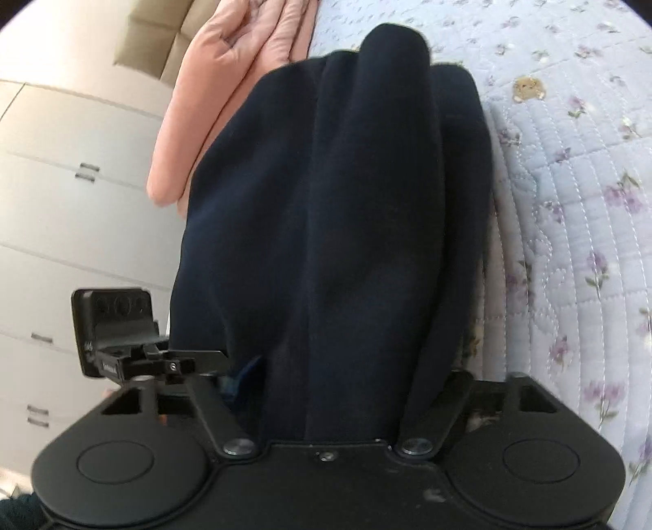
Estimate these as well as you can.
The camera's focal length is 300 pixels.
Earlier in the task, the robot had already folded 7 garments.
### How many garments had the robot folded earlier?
7 garments

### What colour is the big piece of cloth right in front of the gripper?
Dark navy or black

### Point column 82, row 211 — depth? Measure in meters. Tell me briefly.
Depth: 1.101 m.

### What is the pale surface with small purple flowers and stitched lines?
A quilted bed cover

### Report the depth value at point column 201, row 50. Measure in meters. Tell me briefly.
Depth: 0.332 m.

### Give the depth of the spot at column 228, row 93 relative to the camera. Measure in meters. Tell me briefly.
Close to 0.420 m.

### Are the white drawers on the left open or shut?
Shut

